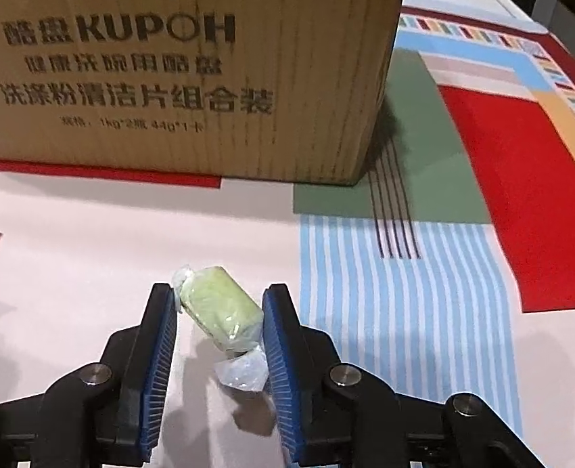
Tell me how far into the scene the cardboard box at (170,34) sits, measured from the camera. Roughly is fine. -> Approx. 0.14 m.
Which one's nearer, the spot at (407,127) or the spot at (388,307)? -> The spot at (388,307).
Would you say the spot at (507,303) sits under 0.1 m away from the camera? Reply YES or NO. -> NO.
Compare the spot at (207,219) with the spot at (389,78): which one is closer to the camera? -> The spot at (207,219).
Which is closer: the spot at (97,350), the spot at (295,362)? -> The spot at (295,362).
